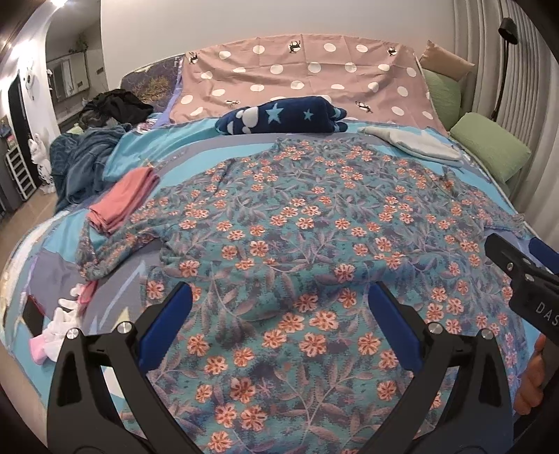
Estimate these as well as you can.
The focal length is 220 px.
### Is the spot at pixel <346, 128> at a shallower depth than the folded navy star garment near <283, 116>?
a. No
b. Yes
a.

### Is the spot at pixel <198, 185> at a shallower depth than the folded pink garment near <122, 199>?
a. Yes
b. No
a.

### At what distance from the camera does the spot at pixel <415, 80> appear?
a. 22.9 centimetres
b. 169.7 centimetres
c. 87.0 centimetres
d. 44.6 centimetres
c.

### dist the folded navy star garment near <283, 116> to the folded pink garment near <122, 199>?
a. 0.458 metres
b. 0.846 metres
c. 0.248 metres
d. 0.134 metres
a.

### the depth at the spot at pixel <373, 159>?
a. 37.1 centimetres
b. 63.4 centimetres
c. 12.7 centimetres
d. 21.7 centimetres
a.

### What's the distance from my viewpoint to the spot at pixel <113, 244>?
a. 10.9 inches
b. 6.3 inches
a.

